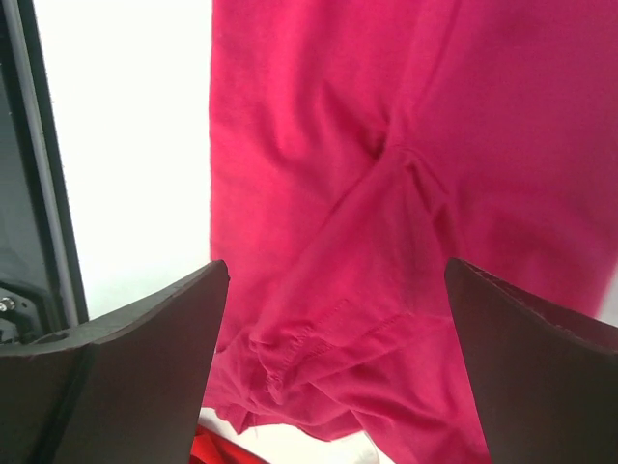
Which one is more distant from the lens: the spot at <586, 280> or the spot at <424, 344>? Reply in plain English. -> Seen from the camera, of the spot at <586, 280> and the spot at <424, 344> the further one is the spot at <424, 344>.
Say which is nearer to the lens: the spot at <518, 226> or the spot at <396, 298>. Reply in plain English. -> Of the spot at <518, 226> and the spot at <396, 298>, the lower depth value goes to the spot at <518, 226>.
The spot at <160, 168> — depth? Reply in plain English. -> The range from the camera to the spot at <160, 168> is 236 millimeters.
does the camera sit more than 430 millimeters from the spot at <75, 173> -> no
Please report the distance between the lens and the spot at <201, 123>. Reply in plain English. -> The distance from the camera to the spot at <201, 123> is 213 millimeters.
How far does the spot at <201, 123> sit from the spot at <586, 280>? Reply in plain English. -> The real-world distance between the spot at <586, 280> and the spot at <201, 123> is approximately 208 millimeters.
